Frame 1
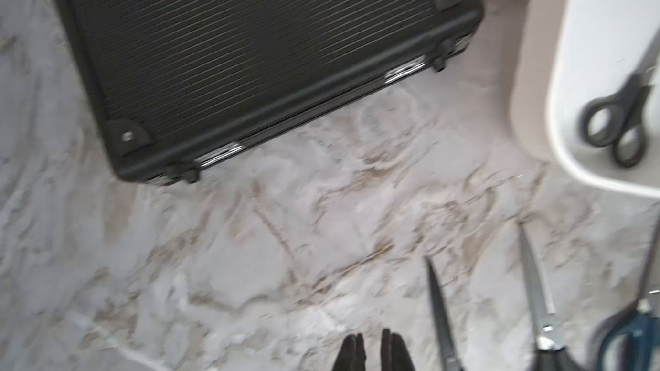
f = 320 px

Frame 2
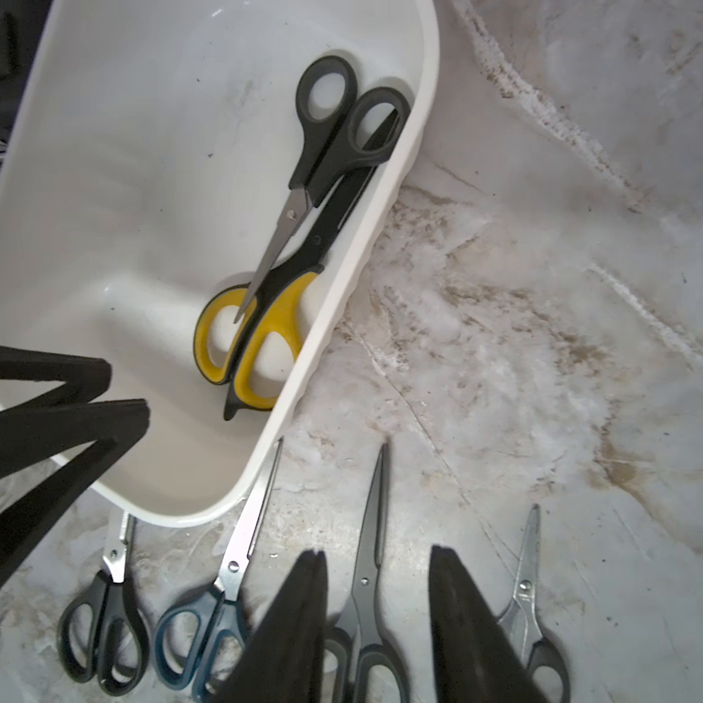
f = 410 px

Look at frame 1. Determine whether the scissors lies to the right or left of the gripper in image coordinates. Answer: right
